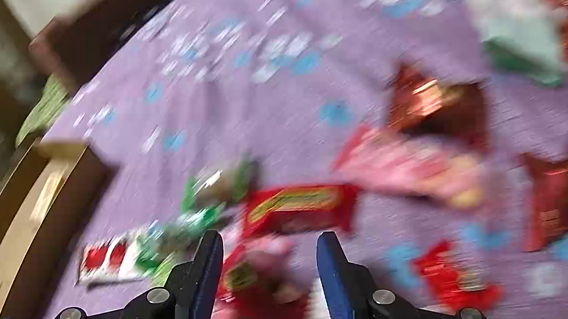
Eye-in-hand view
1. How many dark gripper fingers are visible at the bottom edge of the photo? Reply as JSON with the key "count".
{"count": 2}
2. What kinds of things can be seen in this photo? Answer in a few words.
Wrapped sweets, patterned cloth, open cardboard box, gripper fingers
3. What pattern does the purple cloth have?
It is scattered with blue and white splotches.
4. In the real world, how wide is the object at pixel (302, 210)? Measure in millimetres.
About 26 mm.
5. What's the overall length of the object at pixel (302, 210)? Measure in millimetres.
About 66 mm.
